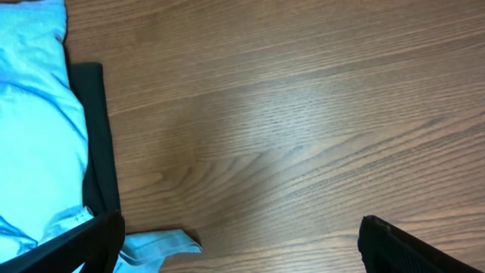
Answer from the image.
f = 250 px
- gripper advance to level with the light blue garment located at (42, 123): 208 mm
- the light blue garment located at (42, 123) horizontal offset from tool tip: 249 mm to the left
